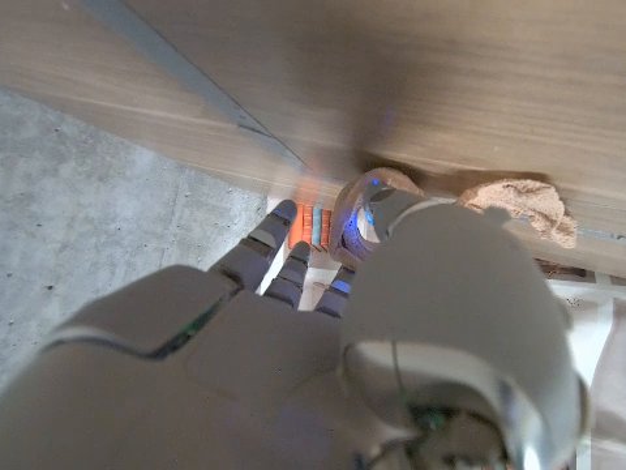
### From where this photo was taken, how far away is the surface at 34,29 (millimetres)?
130 millimeters or so.

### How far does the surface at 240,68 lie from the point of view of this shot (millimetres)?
About 108 millimeters.

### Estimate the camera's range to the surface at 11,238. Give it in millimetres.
282 millimeters, roughly.

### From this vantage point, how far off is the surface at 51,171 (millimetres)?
The camera is 297 millimeters from the surface at 51,171.

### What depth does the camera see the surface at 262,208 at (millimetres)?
Depth: 601 millimeters.

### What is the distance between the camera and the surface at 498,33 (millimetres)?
That's 58 millimeters.

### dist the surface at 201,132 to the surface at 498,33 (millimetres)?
About 198 millimeters apart.

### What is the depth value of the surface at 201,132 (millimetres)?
I'd say 216 millimeters.

